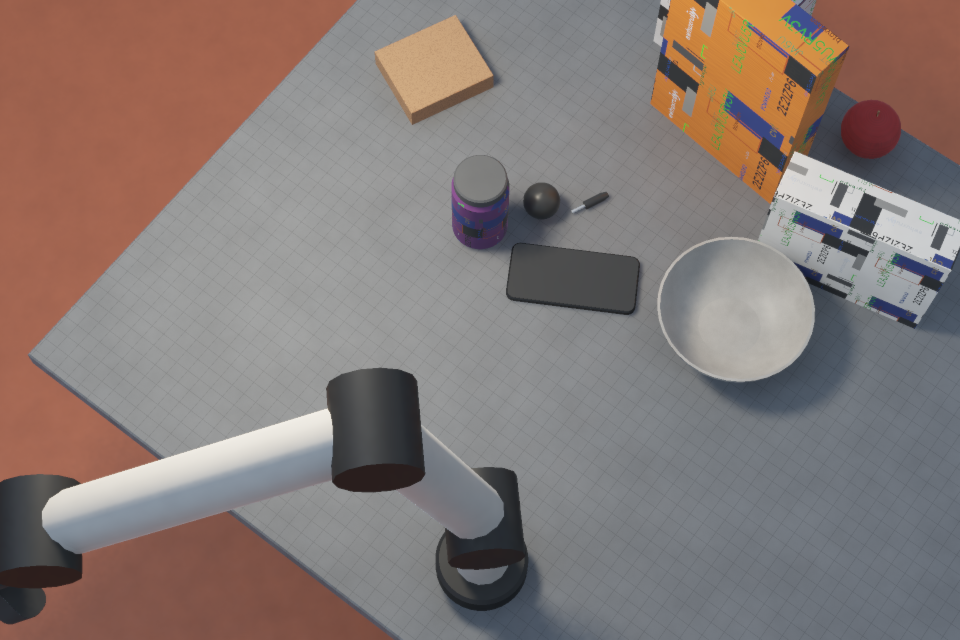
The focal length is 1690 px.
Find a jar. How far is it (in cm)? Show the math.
Pixel: (480, 202)
Edges: (452, 202), (508, 202)
Size in pixels = 508 − 452 = 56 px
Real size ≈ 6.1 cm
Depth = focal length × real size ÷ size in pixels = 1690 × 6.1 ÷ 56 = 184.1 cm
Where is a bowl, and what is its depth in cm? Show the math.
Pixel: (735, 309)
Edges: (681, 254), (790, 364)
Size in pixels = √((790 − 681)² + (364 − 254)²) = 155 px
Real size ≈ 17.1 cm
Depth = focal length × real size ÷ size in pixels = 1690 × 17.1 ÷ 155 = 186.4 cm
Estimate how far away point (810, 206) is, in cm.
179.3
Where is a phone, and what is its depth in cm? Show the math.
Pixel: (573, 278)
Edges: (509, 270), (637, 286)
Size in pixels = √((637 − 509)² + (286 − 270)²) = 129 px
Real size ≈ 14.6 cm
Depth = focal length × real size ÷ size in pixels = 1690 × 14.6 ÷ 129 = 191.3 cm
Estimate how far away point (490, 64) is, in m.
2.04
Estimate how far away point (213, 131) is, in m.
2.94
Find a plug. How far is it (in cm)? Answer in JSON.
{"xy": [592, 201], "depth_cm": 196.0}
